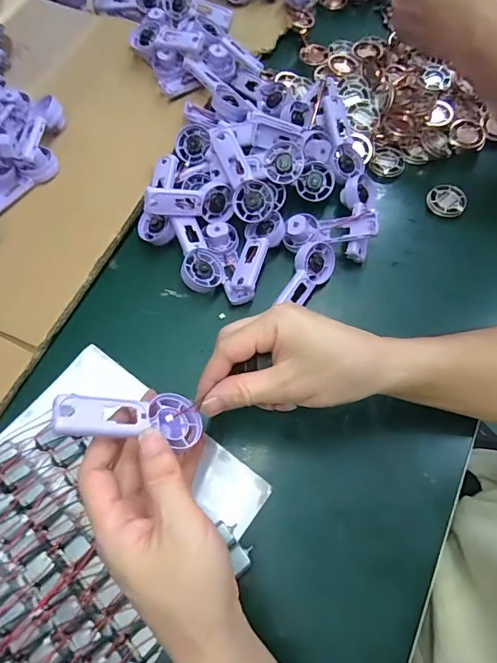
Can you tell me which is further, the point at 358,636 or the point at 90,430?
the point at 358,636

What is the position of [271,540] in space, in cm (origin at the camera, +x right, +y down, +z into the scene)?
(1.8, 16.4, 32.9)

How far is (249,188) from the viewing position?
414 mm

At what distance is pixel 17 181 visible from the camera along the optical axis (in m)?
0.446

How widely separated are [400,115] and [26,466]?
20.30 inches

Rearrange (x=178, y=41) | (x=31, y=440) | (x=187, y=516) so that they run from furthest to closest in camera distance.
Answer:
1. (x=178, y=41)
2. (x=31, y=440)
3. (x=187, y=516)

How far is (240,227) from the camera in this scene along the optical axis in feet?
1.399

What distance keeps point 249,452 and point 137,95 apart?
431mm

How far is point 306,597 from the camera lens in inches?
12.32

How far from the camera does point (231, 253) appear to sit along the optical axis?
1.398ft

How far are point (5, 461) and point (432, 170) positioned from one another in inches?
20.18

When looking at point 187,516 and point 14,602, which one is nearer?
point 187,516

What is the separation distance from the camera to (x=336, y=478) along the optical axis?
0.349m

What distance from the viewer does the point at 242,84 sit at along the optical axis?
50.7 cm

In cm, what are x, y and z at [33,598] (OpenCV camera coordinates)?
(-15.4, 19.1, 30.1)

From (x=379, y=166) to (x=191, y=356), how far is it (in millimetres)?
298

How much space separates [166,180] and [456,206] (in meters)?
0.306

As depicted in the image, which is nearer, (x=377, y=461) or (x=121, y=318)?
(x=377, y=461)

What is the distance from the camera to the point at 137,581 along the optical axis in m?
0.219

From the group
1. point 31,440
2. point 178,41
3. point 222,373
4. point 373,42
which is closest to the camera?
point 222,373

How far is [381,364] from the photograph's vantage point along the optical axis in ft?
0.892

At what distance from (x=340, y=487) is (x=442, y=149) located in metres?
0.385

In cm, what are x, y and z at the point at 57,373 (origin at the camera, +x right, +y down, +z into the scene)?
(-17.6, 3.9, 38.7)
